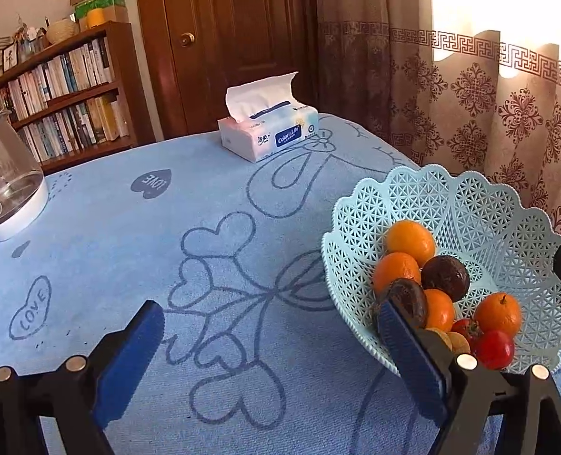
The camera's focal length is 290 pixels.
- How long would a straight line from the worktop at pixel column 131, row 240 to the lattice basket at pixel column 488, row 211 be? Use a full sentence.
- As the crow flies, the worktop at pixel column 131, row 240 to the lattice basket at pixel column 488, row 211 is 36.6 cm.
- For this image, determine the depth of the brown wooden door at pixel column 226, row 16. Use a full sentence.
- Seen from the camera, the brown wooden door at pixel column 226, row 16 lies at a depth of 103.9 cm.
- I'd like the distance from the camera to the point at column 463, row 231. Use a full sentence.
- The distance from the camera to the point at column 463, row 231 is 24.3 cm.
